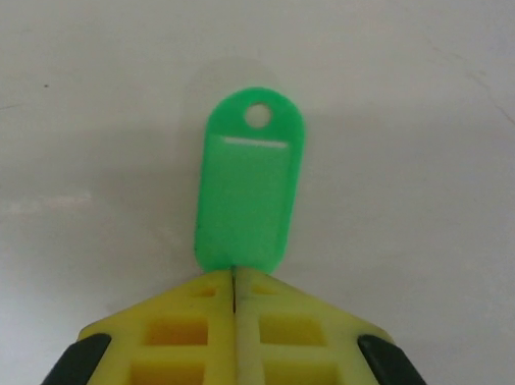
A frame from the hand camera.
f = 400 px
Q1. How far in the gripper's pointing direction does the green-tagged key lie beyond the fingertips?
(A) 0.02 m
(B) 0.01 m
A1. (B)

